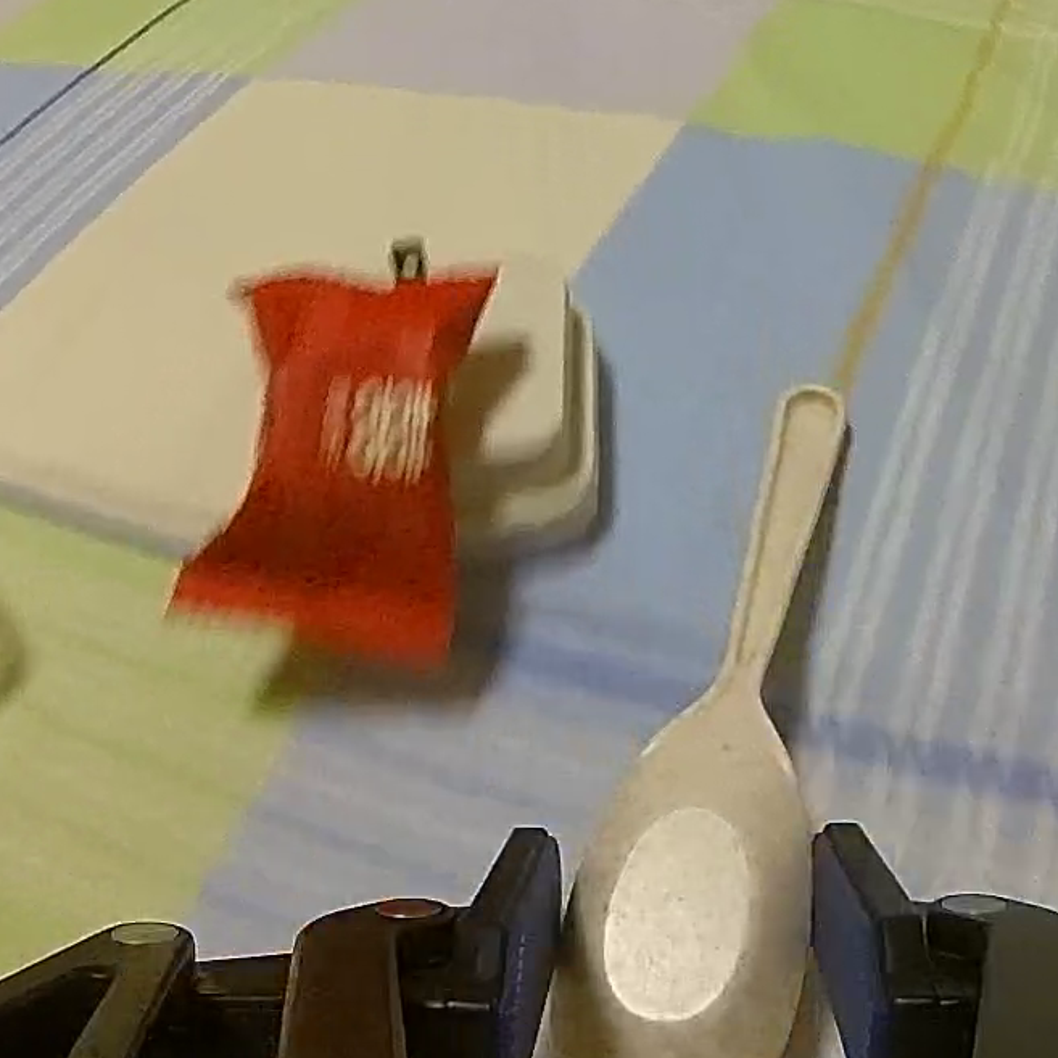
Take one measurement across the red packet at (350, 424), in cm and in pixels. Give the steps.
Actual size: about 6.2 cm
Edges: (306, 643), (380, 282)
Size in the image = sqrt((380 - 306)^2 + (643 - 282)^2) = 369 px
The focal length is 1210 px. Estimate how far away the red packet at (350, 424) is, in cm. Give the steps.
Distance from the camera = focal length * actual size / size in the image = 1210 * 6.2 / 369 = 20.3 cm
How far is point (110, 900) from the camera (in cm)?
18.2
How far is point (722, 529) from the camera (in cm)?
23.0
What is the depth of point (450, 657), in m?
0.213
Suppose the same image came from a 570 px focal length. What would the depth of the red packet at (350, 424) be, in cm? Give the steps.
Distance from the camera = focal length * actual size / size in the image = 570 * 6.2 / 369 = 9.6 cm
